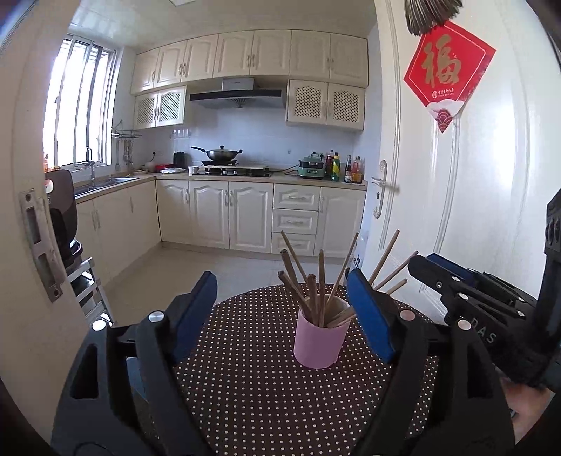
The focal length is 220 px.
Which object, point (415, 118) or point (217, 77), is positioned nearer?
point (415, 118)

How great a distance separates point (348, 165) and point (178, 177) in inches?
60.45

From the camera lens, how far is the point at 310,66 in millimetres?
1588

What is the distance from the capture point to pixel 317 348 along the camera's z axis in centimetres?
26.5

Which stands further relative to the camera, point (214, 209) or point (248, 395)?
point (214, 209)

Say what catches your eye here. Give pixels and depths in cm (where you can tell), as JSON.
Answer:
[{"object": "white door", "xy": [455, 196], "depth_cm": 42.3}, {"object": "dark dotted cloth", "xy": [252, 392], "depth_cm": 23.0}, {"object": "pink cup", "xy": [320, 338], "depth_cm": 25.7}, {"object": "red paper decoration", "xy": [447, 67]}]

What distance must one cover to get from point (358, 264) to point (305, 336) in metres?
1.120

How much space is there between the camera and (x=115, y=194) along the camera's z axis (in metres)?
1.264

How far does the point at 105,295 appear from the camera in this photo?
598 mm

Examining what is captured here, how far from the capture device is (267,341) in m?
0.336

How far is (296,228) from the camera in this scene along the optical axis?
187.9cm

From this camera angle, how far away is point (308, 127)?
2.055 meters

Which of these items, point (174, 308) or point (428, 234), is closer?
point (174, 308)

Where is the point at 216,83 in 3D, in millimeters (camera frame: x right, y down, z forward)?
(-640, -1293, 1761)

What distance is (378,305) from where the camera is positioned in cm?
8.8

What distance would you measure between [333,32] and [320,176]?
4.721 ft

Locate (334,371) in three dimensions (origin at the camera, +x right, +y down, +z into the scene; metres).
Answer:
(0.082, 0.244, 0.271)

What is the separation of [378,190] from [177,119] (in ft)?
6.523
